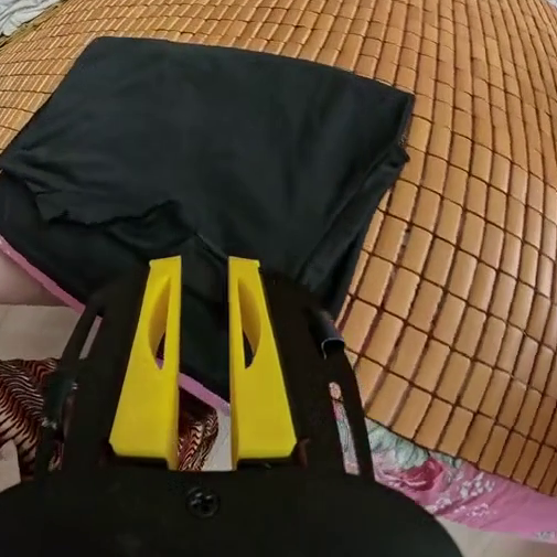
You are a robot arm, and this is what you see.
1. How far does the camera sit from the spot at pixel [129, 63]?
About 11.3 in from the camera.
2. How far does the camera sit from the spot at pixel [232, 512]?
About 1.7 in from the camera.
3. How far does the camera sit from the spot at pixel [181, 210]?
About 9.7 in from the camera.
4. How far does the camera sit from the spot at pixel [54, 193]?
About 10.3 in from the camera.
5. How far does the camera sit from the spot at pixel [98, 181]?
About 10.2 in from the camera.
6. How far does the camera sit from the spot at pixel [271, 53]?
About 11.5 in from the camera.
